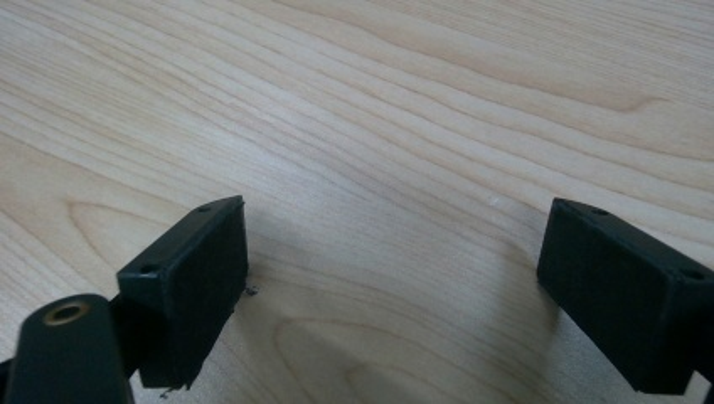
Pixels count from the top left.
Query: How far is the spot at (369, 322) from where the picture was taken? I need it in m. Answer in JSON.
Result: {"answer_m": 0.097}
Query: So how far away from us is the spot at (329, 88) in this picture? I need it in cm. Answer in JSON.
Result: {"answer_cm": 13.4}
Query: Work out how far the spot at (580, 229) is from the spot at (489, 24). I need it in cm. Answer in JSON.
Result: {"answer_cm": 10.7}
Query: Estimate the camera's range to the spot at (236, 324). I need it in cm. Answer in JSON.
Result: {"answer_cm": 9.8}
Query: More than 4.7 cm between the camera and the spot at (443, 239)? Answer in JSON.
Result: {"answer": true}
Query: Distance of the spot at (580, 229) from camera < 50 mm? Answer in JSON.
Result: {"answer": false}
